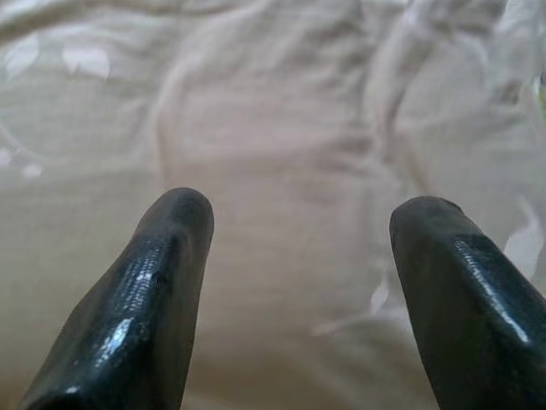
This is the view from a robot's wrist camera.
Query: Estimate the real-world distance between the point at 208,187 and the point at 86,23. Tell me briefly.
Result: Roughly 156 millimeters.
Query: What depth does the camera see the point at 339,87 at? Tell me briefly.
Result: I'd say 271 millimeters.
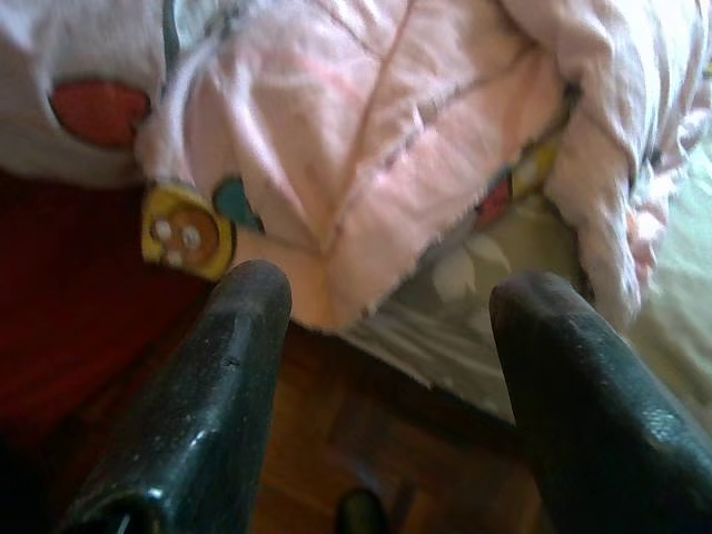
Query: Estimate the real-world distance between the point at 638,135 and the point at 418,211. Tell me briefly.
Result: Roughly 131 millimeters.
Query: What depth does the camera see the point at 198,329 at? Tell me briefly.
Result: I'd say 71 millimeters.
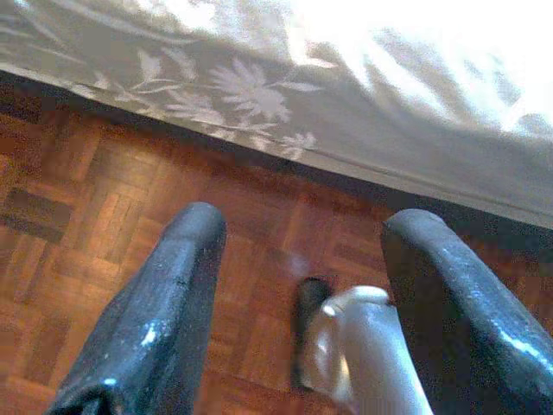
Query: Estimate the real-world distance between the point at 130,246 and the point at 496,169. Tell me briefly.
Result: Roughly 620 millimeters.
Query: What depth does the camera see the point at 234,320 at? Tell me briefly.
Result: I'd say 677 millimeters.
